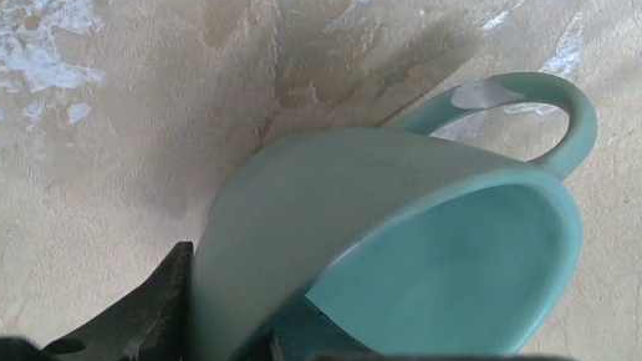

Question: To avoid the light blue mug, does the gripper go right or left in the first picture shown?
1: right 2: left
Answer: 2

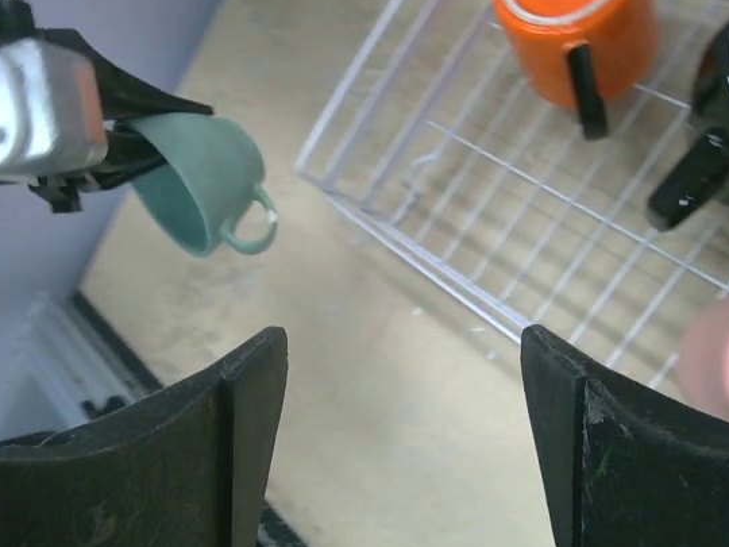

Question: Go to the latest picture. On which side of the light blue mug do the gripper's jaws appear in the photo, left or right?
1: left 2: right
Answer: 2

